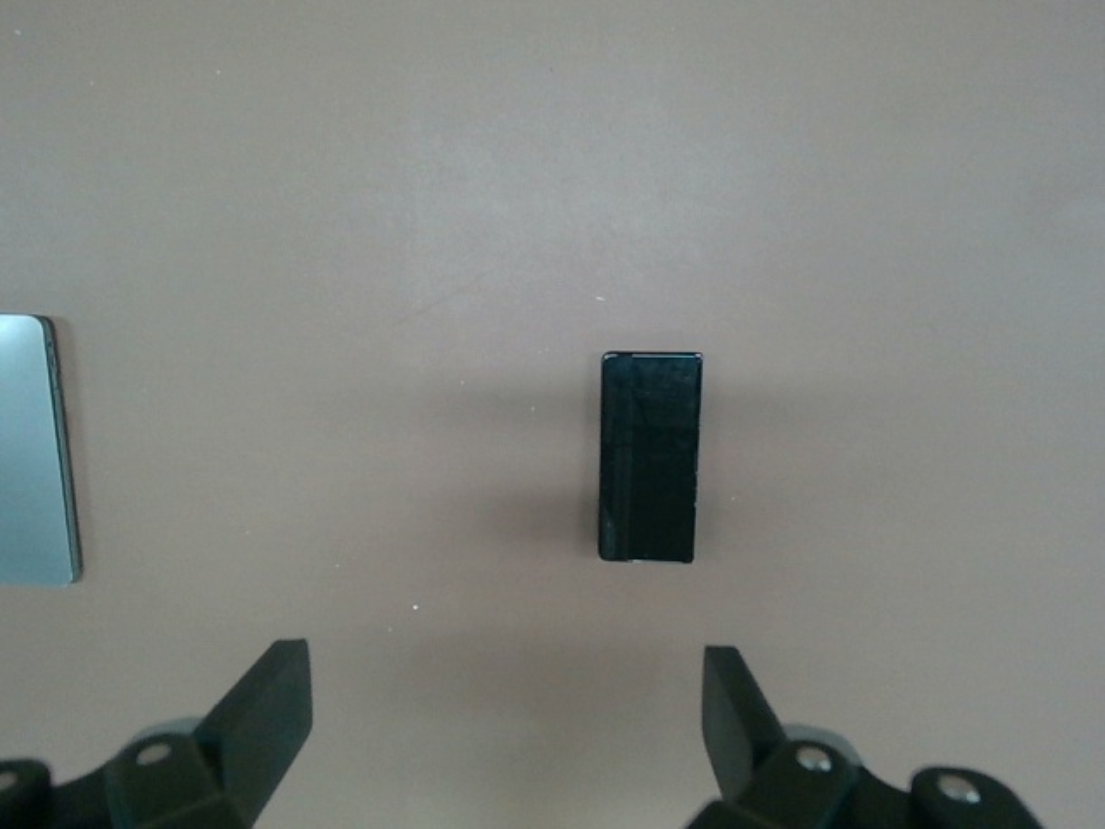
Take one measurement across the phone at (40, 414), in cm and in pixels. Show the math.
Actual size ≈ 21.0 cm
Opposite edges: (40, 316), (40, 582)
Size in pixels = 582 - 316 = 266 px
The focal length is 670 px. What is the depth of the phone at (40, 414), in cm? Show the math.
Depth = focal length * actual size / size in pixels = 670 * 21.0 / 266 = 52.9 cm
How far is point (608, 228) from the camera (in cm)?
46.8
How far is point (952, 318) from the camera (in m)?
0.471
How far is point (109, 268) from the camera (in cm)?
48.5
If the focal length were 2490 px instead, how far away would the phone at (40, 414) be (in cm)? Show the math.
Depth = focal length * actual size / size in pixels = 2490 * 21.0 / 266 = 196.6 cm
